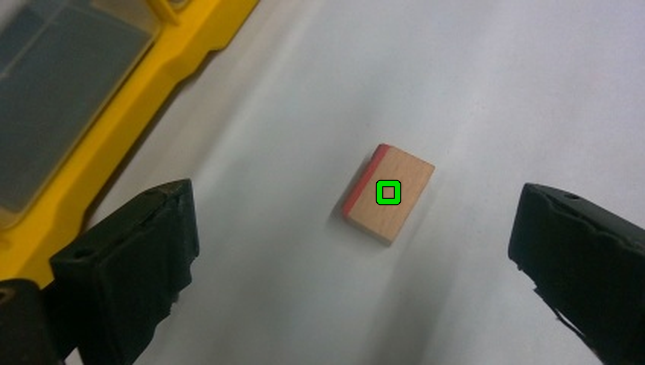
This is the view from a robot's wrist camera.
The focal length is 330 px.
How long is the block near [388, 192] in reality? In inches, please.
1.4
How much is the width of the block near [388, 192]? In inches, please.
0.9
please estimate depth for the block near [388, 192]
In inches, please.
5.2
